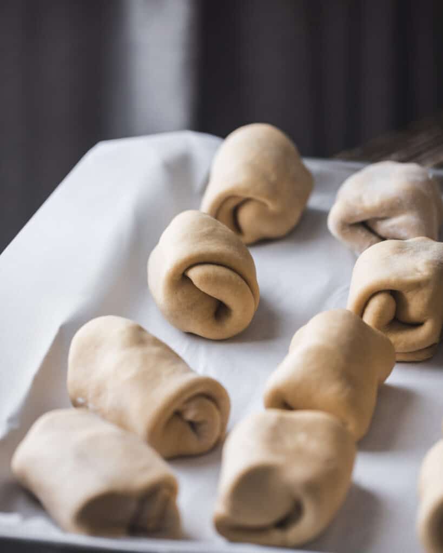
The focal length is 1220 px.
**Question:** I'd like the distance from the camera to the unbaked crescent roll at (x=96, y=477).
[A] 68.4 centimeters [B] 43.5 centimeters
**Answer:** B

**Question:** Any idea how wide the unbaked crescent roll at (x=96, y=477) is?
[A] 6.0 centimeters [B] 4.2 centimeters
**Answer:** B

